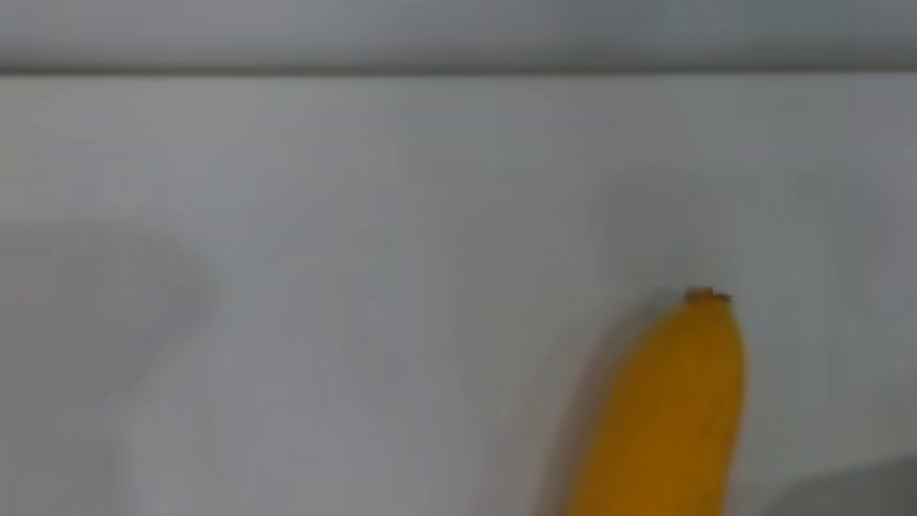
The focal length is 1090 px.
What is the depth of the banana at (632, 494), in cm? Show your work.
Real size ≈ 4.2 cm
Edge pixels: (570, 486), (722, 507)
Size in pixels = √((722 - 570)² + (507 - 486)²) = 153 px
Distance from the camera = focal length × real size / size in pixels = 1090 × 4.2 / 153 = 29.9 cm
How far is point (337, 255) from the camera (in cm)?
32.3
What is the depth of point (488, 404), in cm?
31.8
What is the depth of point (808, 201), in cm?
38.3
